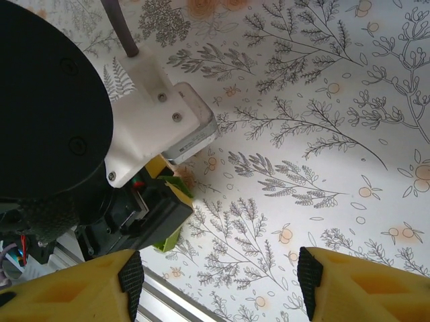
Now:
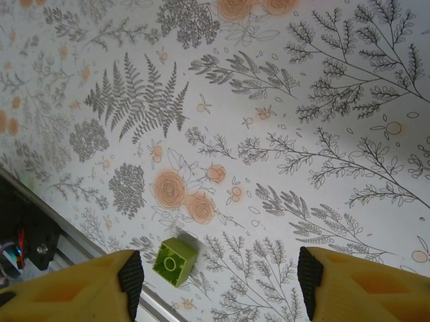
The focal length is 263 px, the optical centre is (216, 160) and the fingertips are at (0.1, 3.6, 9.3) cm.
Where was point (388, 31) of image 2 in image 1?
[320, 13]
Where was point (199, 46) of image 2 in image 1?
[174, 43]
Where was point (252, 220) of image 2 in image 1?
[227, 184]
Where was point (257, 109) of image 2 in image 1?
[225, 88]
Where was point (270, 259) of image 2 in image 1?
[245, 216]
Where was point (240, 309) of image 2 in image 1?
[222, 268]
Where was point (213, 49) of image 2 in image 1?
[186, 44]
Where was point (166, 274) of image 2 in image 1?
[155, 243]
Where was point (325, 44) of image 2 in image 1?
[274, 28]
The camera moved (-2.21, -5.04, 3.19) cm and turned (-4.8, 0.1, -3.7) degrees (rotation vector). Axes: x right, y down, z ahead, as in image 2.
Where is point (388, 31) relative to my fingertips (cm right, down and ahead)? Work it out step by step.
Same point in image 1: (320, 13)
Lens distortion: small
With the camera's turn undone = (320, 13) rotated by (4.8, -0.1, 3.7) degrees = (335, -10)
Parallax in x = 335 - 388 = -53 px
Pixels from centre = 335 - 216 = 119 px
Depth = (focal length × move right - pixels from centre × move ahead) / parallax = (263 × (-2.21) - 119 × 3.19) / (-53) = (-581.23 - 379.61) / (-53) = -960.84 / (-53) = 18.1 cm
Right of the camera = (x - centre x) × depth / focal length = (388 - 216) × 18.1 / 263 = 11.8 cm
Down from the camera = (y - centre y) × depth / focal length = (31 - 160) × 18.1 / 263 = -8.9 cm
Offset = (right, down, depth) - fingertips = (11.8, -8.9, 18.1) - (0.1, 3.6, 9.3) = (11.7, -12.5, 8.8) cm
Would closing now pinch that exact spot? no
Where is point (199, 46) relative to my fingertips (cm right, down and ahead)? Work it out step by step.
Same point in image 1: (174, 43)
Lens distortion: small
With the camera's turn undone = (174, 43) rotated by (4.8, -0.1, 3.7) degrees = (180, 13)
Parallax in y = 13 - 46 = -33 px
Pixels from centre = 13 - 160 = -147 px
Depth = (focal length × move down - pixels from centre × move ahead) / parallax = (263 × (-5.04) - (-147) × 3.19) / (-33) = (-1325.52 - (-468.93)) / (-33) = -856.59 / (-33) = 26.0 cm
Right of the camera = (x - centre x) × depth / focal length = (199 - 216) × 26.0 / 263 = -1.7 cm
Down from the camera = (y - centre y) × depth / focal length = (46 - 160) × 26.0 / 263 = -11.3 cm
Offset = (right, down, depth) - fingertips = (-1.7, -11.3, 26.0) - (0.1, 3.6, 9.3) = (-1.8, -14.9, 16.7) cm
Would closing now pinch that exact spot? no
